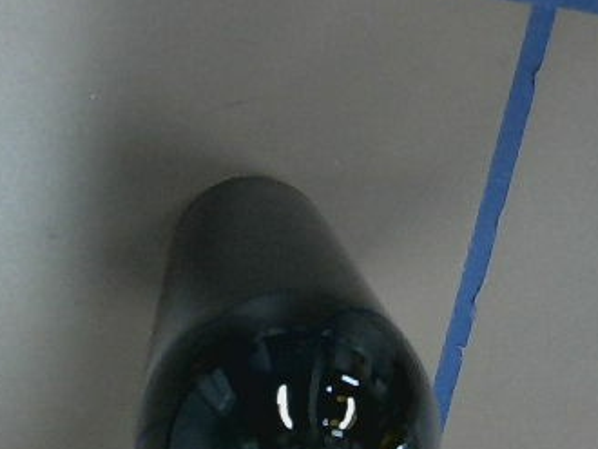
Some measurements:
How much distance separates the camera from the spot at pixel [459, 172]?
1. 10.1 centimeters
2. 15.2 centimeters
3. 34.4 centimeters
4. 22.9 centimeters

3. 34.4 centimeters

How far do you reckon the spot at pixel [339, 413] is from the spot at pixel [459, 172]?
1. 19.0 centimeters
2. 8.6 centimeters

1. 19.0 centimeters

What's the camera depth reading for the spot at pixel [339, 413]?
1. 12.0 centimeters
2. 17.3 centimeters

2. 17.3 centimeters

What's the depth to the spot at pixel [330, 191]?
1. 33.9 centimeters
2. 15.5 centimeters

1. 33.9 centimeters

